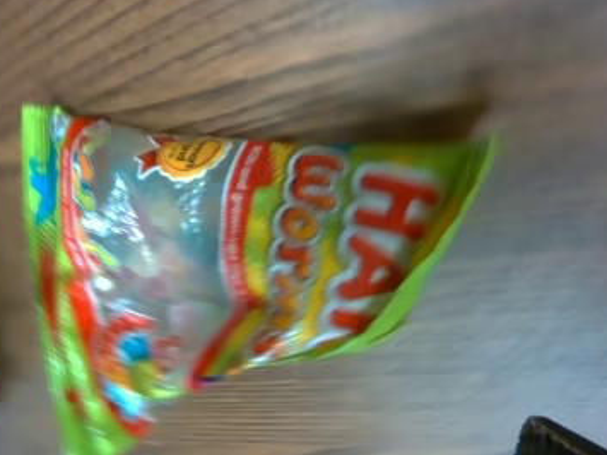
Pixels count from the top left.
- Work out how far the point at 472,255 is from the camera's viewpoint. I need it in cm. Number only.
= 19.2
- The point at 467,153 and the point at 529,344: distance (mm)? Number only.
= 75
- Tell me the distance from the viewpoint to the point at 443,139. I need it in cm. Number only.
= 18.1
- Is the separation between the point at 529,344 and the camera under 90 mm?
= no
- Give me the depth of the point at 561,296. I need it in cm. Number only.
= 18.8
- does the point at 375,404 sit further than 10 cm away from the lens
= yes
